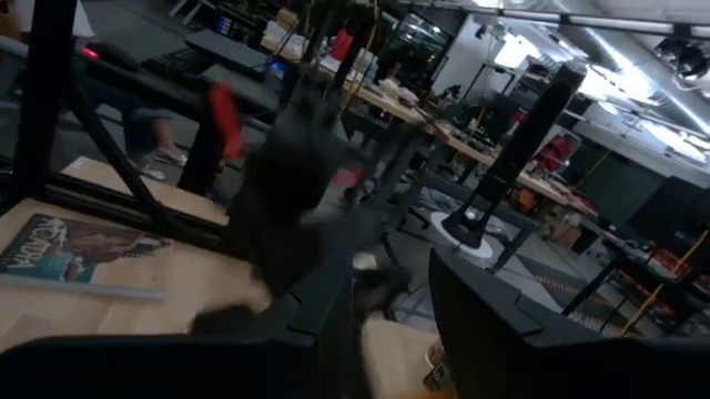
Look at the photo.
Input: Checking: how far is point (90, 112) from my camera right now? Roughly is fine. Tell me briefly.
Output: Point (90, 112) sits 0.58 m from the camera.
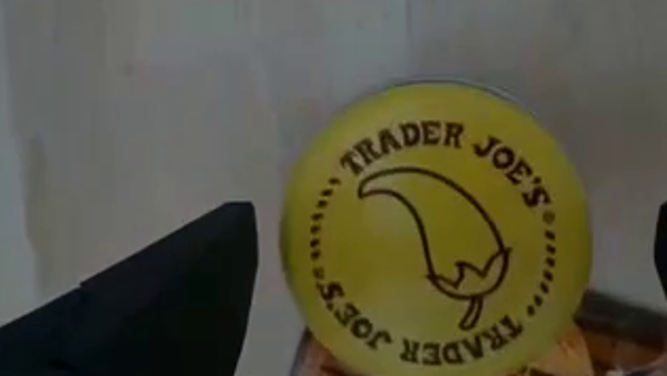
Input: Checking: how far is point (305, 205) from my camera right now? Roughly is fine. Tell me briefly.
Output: Point (305, 205) sits 0.11 m from the camera.
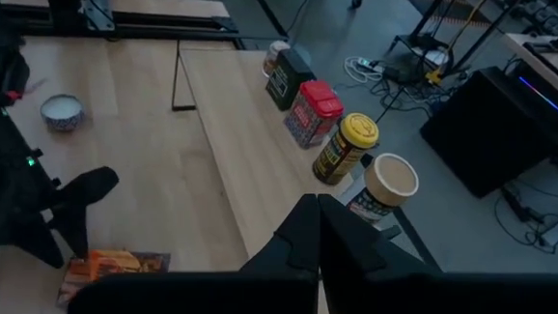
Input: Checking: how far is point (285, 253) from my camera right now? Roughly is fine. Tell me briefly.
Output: Point (285, 253) sits 0.06 m from the camera.
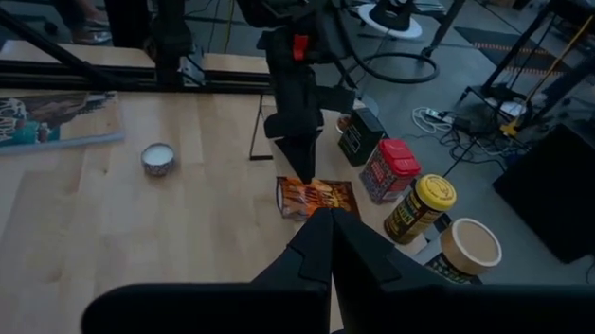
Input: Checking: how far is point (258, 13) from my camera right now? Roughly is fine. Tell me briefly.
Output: Point (258, 13) sits 0.38 m from the camera.
